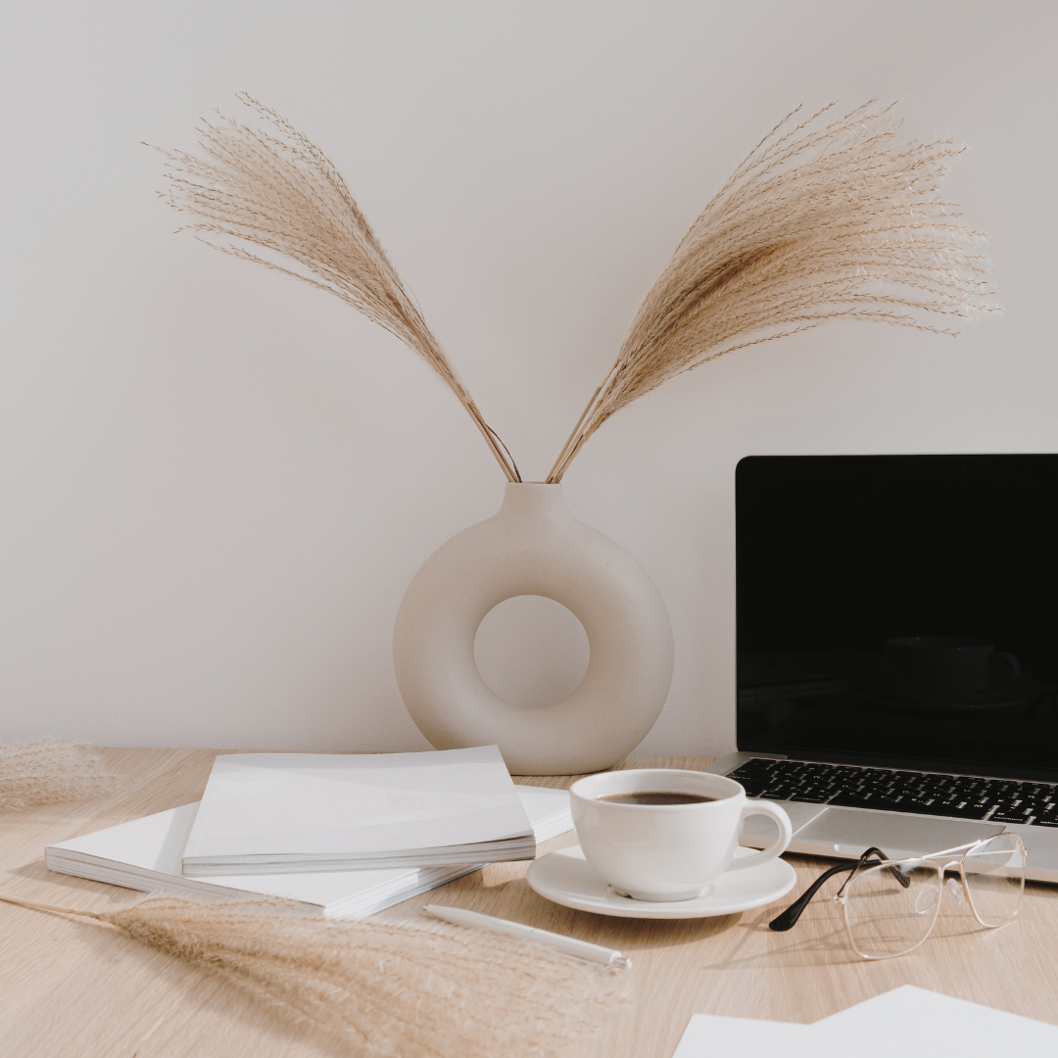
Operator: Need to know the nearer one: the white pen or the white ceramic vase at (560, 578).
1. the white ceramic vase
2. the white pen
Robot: 2
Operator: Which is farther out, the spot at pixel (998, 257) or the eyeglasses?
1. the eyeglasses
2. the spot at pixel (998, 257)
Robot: 2
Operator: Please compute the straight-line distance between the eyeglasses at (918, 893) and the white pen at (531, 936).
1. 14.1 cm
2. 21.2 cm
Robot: 2
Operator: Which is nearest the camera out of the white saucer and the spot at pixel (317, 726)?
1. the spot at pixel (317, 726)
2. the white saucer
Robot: 2
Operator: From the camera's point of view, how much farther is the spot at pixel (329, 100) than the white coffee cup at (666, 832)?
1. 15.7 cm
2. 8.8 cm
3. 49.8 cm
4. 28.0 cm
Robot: 3
